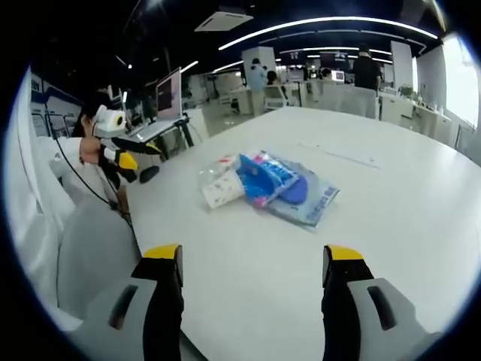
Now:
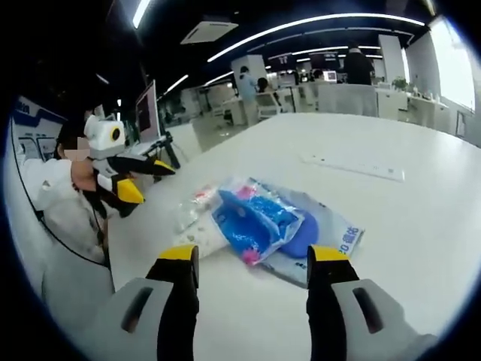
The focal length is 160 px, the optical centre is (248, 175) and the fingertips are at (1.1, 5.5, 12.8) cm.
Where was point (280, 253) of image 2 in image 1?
[280, 199]
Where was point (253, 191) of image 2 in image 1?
[263, 159]
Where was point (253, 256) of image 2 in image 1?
[262, 200]
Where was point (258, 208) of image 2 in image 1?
[268, 168]
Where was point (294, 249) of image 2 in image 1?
[289, 196]
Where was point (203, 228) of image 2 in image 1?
[227, 179]
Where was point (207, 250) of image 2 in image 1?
[228, 196]
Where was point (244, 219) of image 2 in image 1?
[256, 177]
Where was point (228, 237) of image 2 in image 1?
[244, 187]
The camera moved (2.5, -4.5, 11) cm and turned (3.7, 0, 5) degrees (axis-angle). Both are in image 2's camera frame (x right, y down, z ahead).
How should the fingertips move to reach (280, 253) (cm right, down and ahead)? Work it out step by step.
In image 1: (280, 199)
Lens distortion: too large to triangulate
Estimated depth ~ 20.4 cm
Right of the camera ~ 4.5 cm
Down from the camera ~ 11.1 cm
Offset = (right, down, depth) - fingertips = (4.5, 11.1, 20.4) - (1.1, 5.5, 12.8) = (3.4, 5.6, 7.6) cm
Is that point where the fingertips would close? no
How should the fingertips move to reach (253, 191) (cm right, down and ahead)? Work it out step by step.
In image 1: (263, 159)
Lens distortion: small
Without the rotation = (263, 159) rotated by (-3.7, 0, -5) degrees = (262, 168)
Parallax in y = 168 - 191 = -23 px
Pixels from centre = 168 - 175 = -7 px
Depth = (focal length * move down - pixels from centre * move ahead) / parallax = (160 * (-4.5) - (-7) * 11) / (-23) = (-720 - (-77)) / (-23) = -643 / (-23) = 28.0 cm
Right of the camera = (x - centre x) * depth / focal length = (253 - 248) * 28.0 / 160 = 0.9 cm
Down from the camera = (y - centre y) * depth / focal length = (191 - 175) * 28.0 / 160 = 2.8 cm
Offset = (right, down, depth) - fingertips = (0.9, 2.8, 28.0) - (1.1, 5.5, 12.8) = (-0.2, -2.7, 15.2) cm
Is that point where the fingertips would close? no
